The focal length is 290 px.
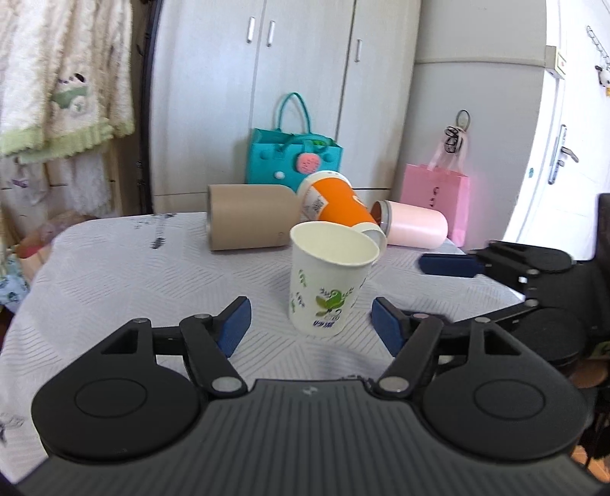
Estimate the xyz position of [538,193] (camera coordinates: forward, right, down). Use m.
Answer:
(0.720, 0.780, -0.141)

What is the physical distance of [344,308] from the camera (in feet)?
0.72

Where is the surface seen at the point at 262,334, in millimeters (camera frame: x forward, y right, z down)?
(227, -38, 83)

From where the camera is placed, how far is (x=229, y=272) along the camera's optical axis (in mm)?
295

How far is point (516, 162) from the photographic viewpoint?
70.4 cm

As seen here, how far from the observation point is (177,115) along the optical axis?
32.58 inches

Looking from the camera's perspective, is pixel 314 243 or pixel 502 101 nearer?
pixel 314 243

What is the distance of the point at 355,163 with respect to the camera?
120.4cm

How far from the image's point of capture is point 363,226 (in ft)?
1.02

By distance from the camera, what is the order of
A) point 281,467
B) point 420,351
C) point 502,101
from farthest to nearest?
point 502,101 > point 420,351 > point 281,467

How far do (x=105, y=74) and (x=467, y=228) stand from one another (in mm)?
1303

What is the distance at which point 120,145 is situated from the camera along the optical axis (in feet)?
3.04

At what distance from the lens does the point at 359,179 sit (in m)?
1.25

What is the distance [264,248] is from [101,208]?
862mm

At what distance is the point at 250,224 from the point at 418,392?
0.27 m

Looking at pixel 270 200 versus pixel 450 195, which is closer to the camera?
pixel 270 200

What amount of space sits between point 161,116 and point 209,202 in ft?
2.35

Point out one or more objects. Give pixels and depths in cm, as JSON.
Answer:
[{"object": "pink cylinder cup", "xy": [414, 223], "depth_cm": 38.5}, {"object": "tan cylinder", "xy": [248, 218], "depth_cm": 30.5}, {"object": "pink bag", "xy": [437, 195], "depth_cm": 98.5}, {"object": "orange paper cup", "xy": [336, 204], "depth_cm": 34.9}, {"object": "teal bag", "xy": [292, 157], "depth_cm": 84.9}, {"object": "white patterned tablecloth", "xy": [134, 275], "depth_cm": 25.8}]
